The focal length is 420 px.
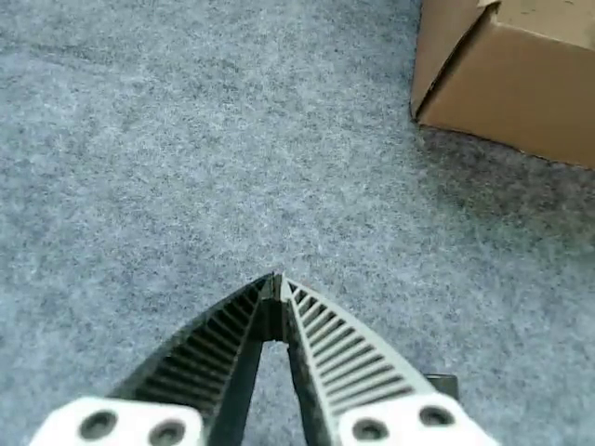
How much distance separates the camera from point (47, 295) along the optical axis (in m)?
0.133

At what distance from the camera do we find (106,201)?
0.470 feet

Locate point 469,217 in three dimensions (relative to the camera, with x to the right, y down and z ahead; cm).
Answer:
(7.0, 0.0, 16.5)

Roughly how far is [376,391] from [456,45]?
0.109 m

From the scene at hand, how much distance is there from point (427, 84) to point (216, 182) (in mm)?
86

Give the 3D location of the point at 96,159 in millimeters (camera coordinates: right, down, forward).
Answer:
(-67, -20, 146)

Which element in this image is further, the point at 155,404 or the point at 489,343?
the point at 489,343

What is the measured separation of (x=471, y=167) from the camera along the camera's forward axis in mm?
170

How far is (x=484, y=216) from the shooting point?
0.166 meters

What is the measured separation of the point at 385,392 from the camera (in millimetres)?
83

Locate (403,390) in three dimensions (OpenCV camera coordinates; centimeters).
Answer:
(2.2, 3.3, 8.2)

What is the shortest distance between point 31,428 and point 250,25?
0.158m

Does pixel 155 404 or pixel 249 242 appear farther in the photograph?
pixel 249 242

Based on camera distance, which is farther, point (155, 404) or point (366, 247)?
point (366, 247)

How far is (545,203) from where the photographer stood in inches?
6.75

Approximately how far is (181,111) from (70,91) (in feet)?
0.128

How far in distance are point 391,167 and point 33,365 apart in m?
0.139

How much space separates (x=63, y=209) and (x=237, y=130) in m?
0.065

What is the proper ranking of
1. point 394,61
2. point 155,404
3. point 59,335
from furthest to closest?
point 394,61, point 59,335, point 155,404

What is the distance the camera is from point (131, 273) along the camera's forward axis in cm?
13.9

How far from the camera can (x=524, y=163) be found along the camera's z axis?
6.89 inches

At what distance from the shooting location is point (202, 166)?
5.99 inches

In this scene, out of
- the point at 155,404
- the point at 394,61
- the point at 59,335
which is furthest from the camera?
the point at 394,61
